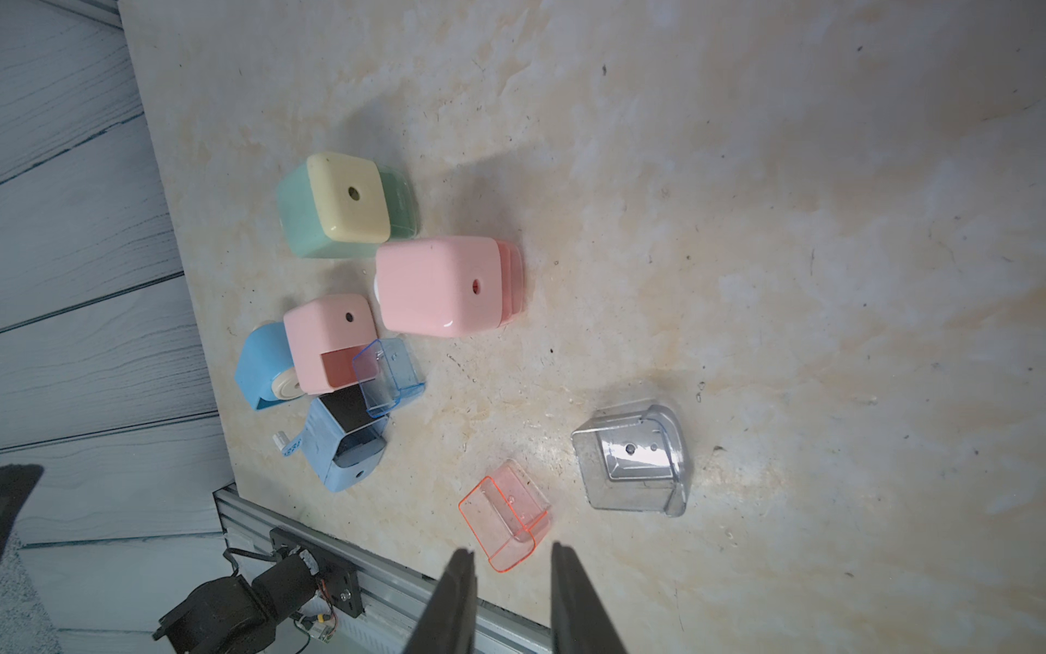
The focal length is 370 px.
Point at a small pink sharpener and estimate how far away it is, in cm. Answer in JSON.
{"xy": [448, 282], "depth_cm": 20.1}
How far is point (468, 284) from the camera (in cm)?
20.7
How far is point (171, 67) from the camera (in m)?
0.468
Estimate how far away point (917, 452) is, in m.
0.170
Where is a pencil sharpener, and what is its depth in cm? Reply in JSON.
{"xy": [346, 205], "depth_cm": 24.3}
